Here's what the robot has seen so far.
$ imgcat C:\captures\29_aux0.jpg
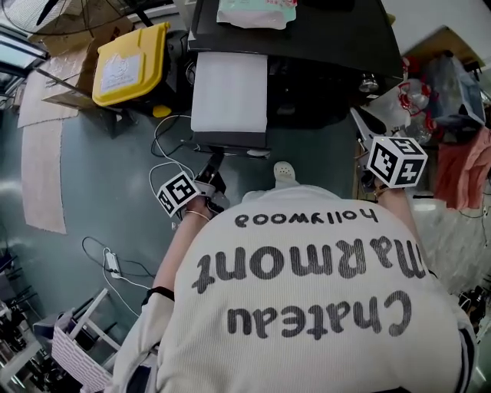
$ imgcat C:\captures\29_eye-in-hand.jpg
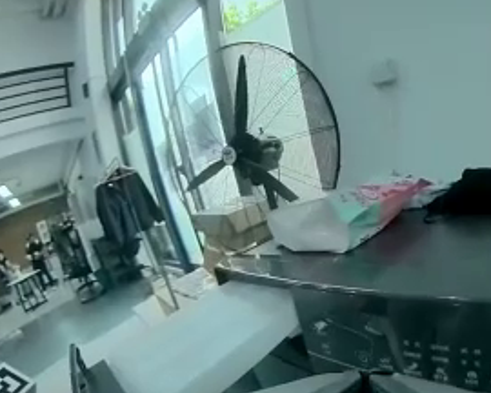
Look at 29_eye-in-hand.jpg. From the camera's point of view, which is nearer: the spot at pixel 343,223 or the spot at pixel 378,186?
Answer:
spot at pixel 343,223
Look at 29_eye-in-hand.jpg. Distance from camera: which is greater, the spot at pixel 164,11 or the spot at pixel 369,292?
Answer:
spot at pixel 164,11
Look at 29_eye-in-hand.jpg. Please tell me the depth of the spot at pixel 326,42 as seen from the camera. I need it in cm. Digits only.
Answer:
104.3
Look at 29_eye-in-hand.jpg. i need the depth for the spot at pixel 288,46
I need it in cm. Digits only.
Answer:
165.9
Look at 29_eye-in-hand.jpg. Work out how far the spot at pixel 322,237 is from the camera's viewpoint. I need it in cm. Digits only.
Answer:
35.7
